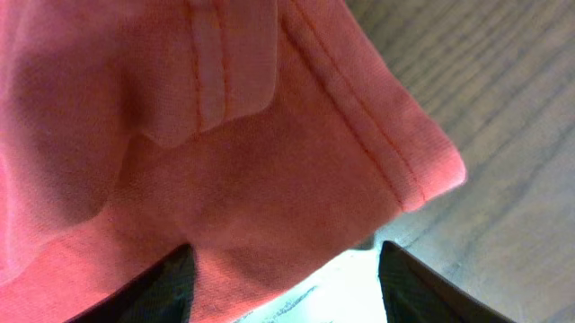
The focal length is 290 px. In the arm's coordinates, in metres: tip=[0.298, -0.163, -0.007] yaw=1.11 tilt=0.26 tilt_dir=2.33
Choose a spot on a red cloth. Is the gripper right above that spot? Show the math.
Red cloth: pixel (132, 74)
Spot straight below the gripper: (283, 259)
Gap right in the image ≈ -0.042 m
Gap up in the image ≈ 0.060 m
Image right, in the arm's axes = (cos(yaw), sin(yaw)) = (cos(1.11), sin(1.11)) = (0.445, 0.896)
Image up, in the arm's axes = (-sin(yaw), cos(yaw)) = (-0.896, 0.445)
Move = gap right * image right + gap up * image up = -0.042 * (0.445, 0.896) + 0.060 * (-0.896, 0.445) = (-0.072, -0.011) m
Goal = tip + move = (0.298, -0.163) + (-0.072, -0.011) = (0.226, -0.174) m
Distance to move = sqrt((-0.072)^2 + (-0.011)^2) = 0.073 m
Lined up (within 0.02 m)? 0.073 >= 0.02, so no
